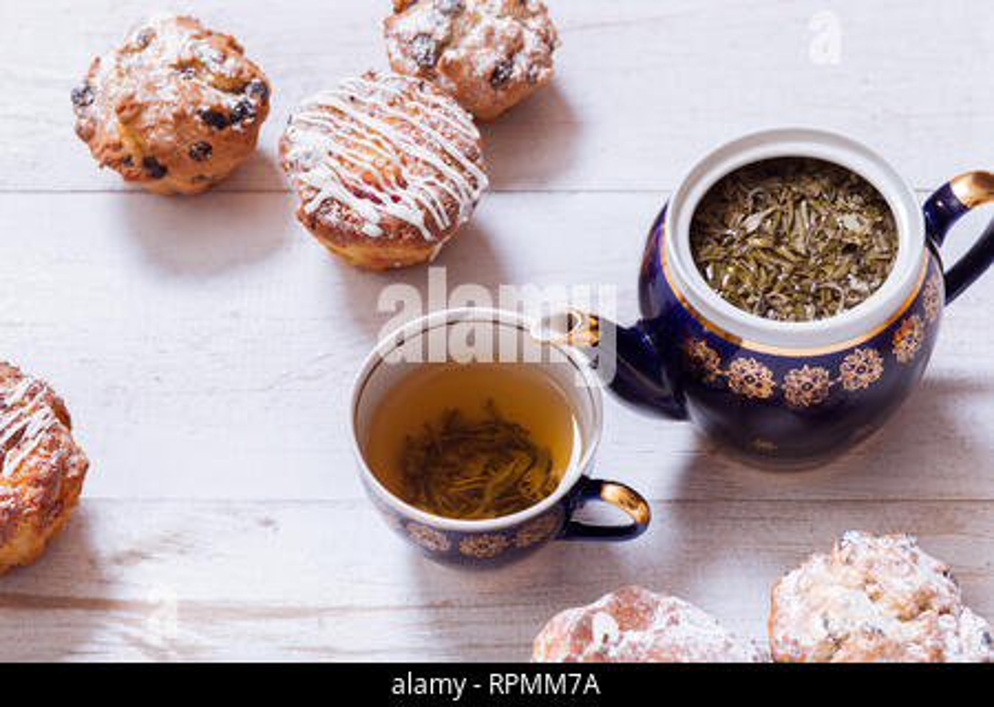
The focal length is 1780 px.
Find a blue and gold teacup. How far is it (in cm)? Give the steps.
Location: (520, 524)
Edge pixels: (392, 334), (590, 540)
Size in the image = sqrt((590 - 392)^2 + (540 - 334)^2) = 286 px
Actual size: about 9.7 cm
Distance = focal length * actual size / size in the image = 1780 * 9.7 / 286 = 60.4 cm
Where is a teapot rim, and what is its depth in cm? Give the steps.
Location: (796, 149)
Edge pixels: (661, 226), (924, 250)
Size in the image = sqrt((924 - 661)^2 + (250 - 226)^2) = 264 px
Actual size: about 8.4 cm
Distance = focal length * actual size / size in the image = 1780 * 8.4 / 264 = 56.6 cm
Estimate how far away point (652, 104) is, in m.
0.705
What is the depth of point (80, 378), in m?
0.670
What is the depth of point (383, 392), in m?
0.617
